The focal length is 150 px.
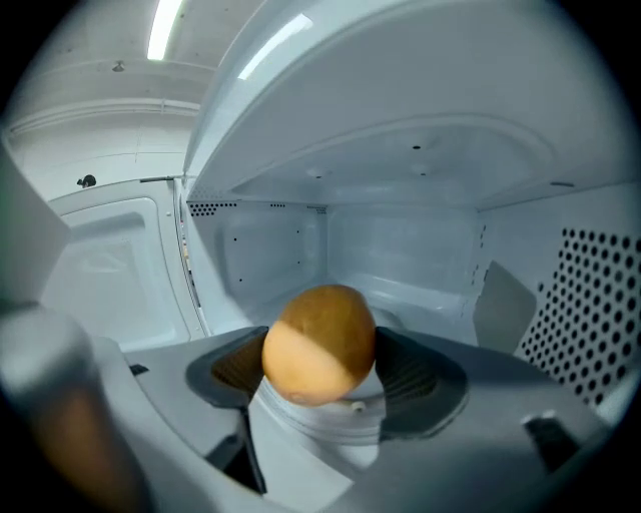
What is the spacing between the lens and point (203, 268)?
0.160 meters

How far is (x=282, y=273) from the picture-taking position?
280mm

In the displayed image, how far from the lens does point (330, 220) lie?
32.7 centimetres

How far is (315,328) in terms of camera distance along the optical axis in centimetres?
7.3

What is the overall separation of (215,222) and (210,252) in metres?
0.038

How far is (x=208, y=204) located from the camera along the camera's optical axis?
0.151m

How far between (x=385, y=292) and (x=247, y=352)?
0.912 feet

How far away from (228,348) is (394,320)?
223 mm

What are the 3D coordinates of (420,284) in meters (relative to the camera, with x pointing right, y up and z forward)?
(0.187, -0.055, 0.251)

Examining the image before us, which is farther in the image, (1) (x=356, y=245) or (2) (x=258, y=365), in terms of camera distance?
(1) (x=356, y=245)

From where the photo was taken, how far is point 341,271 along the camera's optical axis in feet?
1.124

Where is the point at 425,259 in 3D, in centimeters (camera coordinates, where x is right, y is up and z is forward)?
(18.7, -0.7, 24.0)

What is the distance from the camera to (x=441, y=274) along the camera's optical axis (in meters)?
0.225

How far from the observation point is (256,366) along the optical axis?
0.068 meters

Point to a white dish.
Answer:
(326, 426)

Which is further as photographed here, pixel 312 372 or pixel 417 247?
pixel 417 247

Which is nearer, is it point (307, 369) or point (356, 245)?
point (307, 369)

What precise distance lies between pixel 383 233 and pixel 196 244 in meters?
0.295
